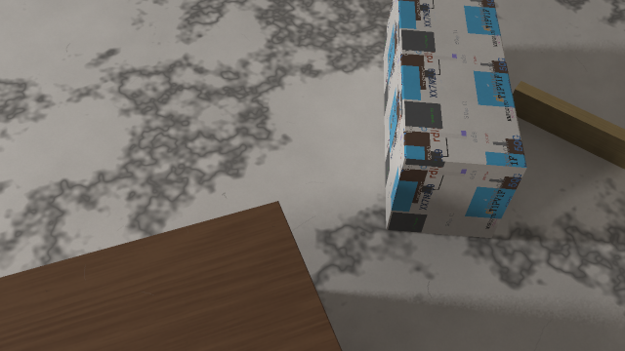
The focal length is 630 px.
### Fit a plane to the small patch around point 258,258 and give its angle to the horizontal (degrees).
0

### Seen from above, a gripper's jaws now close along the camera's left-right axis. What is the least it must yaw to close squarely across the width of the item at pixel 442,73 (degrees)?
0

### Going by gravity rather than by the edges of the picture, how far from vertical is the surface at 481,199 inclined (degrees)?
0

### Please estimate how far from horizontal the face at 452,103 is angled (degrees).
0

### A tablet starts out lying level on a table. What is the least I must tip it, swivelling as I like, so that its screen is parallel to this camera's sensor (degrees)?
38

